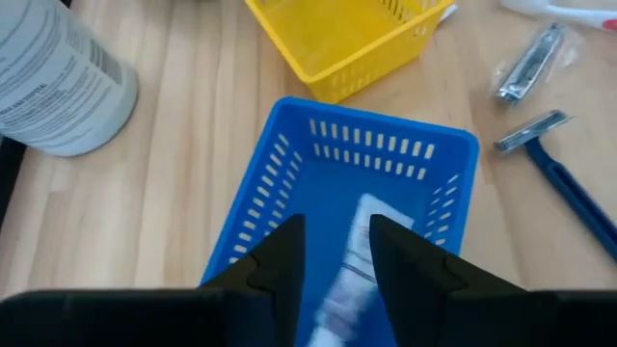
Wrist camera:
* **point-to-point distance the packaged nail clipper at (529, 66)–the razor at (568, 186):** 9 cm
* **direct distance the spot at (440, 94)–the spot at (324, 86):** 9 cm
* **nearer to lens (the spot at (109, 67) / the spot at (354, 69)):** The spot at (354, 69)
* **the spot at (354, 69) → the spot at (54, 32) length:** 20 cm
